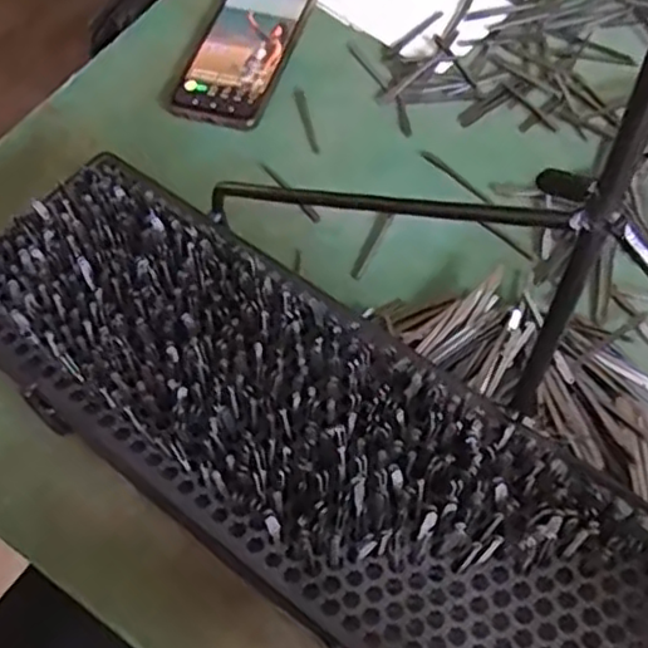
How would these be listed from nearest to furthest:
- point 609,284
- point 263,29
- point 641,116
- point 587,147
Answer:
point 641,116
point 609,284
point 587,147
point 263,29

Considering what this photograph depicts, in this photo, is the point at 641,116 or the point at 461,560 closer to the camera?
the point at 641,116

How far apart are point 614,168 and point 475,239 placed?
283 millimetres

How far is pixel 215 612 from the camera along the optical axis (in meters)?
0.401

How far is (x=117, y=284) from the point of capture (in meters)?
0.423

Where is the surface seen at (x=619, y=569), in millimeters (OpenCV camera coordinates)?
(136, 113, 344)

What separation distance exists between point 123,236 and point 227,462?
158mm

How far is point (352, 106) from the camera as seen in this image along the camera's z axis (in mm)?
597

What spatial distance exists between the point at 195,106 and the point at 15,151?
0.141 metres

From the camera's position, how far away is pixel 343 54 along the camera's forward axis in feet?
2.051

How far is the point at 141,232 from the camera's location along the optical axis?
1.446 feet

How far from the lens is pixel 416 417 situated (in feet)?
1.213

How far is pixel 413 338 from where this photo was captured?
48.2cm

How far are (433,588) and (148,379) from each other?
0.584 ft

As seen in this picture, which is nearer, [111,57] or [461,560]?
[461,560]

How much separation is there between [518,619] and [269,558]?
118mm

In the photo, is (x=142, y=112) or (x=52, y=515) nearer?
(x=52, y=515)

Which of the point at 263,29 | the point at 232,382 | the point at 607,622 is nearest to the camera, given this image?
the point at 607,622

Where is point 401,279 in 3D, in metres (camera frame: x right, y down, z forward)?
(0.053, -0.030, 0.516)

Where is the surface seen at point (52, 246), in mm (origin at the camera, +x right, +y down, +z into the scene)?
(-159, -45, 441)

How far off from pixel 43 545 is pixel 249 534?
0.483ft

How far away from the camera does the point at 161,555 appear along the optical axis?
1.372ft

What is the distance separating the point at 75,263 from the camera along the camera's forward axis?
0.435m
